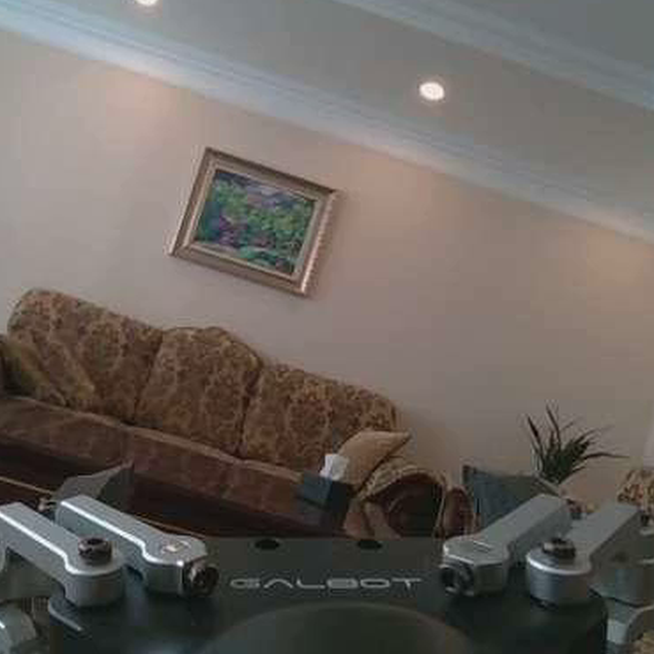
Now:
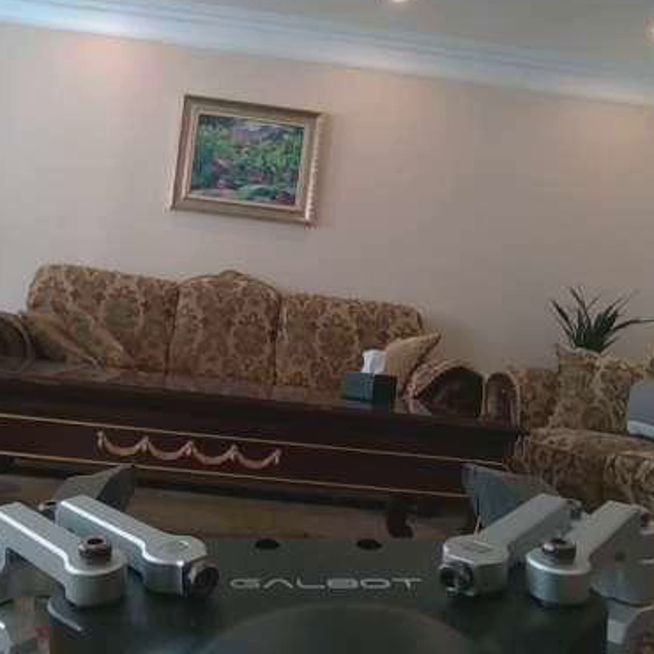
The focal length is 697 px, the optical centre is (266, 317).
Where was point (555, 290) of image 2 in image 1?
[531, 407]
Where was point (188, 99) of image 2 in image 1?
[208, 152]
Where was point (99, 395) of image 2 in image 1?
[50, 461]
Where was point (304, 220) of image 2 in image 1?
[299, 291]
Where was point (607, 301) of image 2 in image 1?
[581, 428]
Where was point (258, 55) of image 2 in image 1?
[285, 123]
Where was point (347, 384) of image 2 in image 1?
[304, 485]
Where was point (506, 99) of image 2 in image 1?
[517, 211]
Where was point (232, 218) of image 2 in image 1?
[229, 276]
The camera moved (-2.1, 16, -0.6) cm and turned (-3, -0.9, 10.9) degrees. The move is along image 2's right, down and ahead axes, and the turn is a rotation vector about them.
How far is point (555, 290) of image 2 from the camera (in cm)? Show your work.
In image 1: (531, 407)
Lens distortion: small
With the camera's turn undone = (531, 407) rotated by (3, 0.9, -10.9) degrees = (551, 318)
Parallax in y = 318 - 290 = 28 px
Pixels from centre = 318 - 317 = 1 px
Depth = (focal length * move down - pixels from centre * move ahead) / parallax = (697 * 16 - 1 * (-0.6)) / 28 = (11152 - (-0.6)) / 28 = 11152.6 / 28 = 398.3 cm
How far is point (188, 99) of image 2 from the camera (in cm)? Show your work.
In image 1: (208, 152)
Lens distortion: small
With the camera's turn undone = (208, 152) rotated by (3, 0.9, -10.9) degrees = (184, 127)
Parallax in y = 127 - 99 = 28 px
Pixels from centre = 127 - 317 = -190 px
Depth = (focal length * move down - pixels from centre * move ahead) / parallax = (697 * 16 - (-190) * (-0.6)) / 28 = (11152 - 114) / 28 = 11038 / 28 = 394.2 cm
